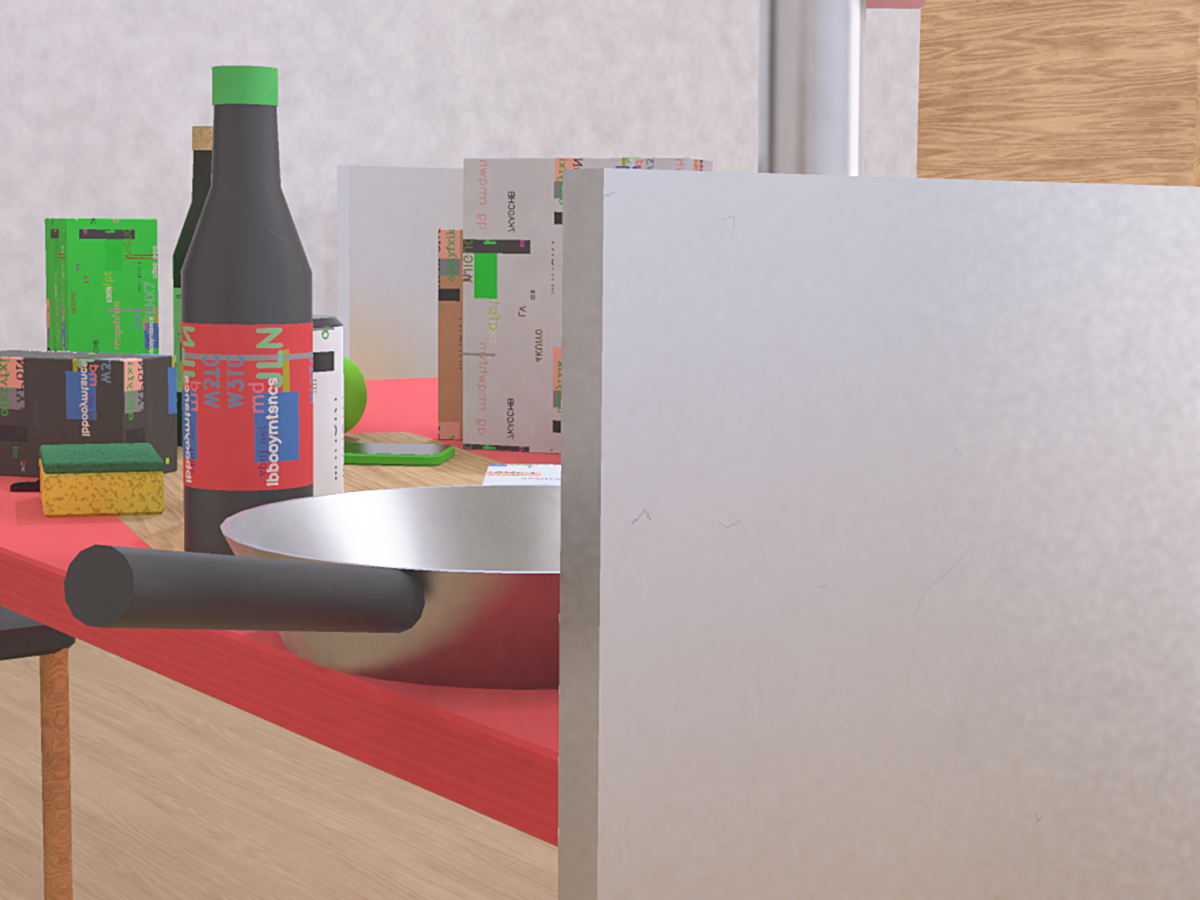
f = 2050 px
Which is closer to the camera if you compare the sponge at [101, 480] and pixel [6, 49]? The sponge at [101, 480].
Which is closer to the camera if you compare the box at [84, 404] and the bottle at [244, 324]? The bottle.
Which is closer to the camera if you compare pixel [167, 446] and pixel [503, 672]? Pixel [503, 672].
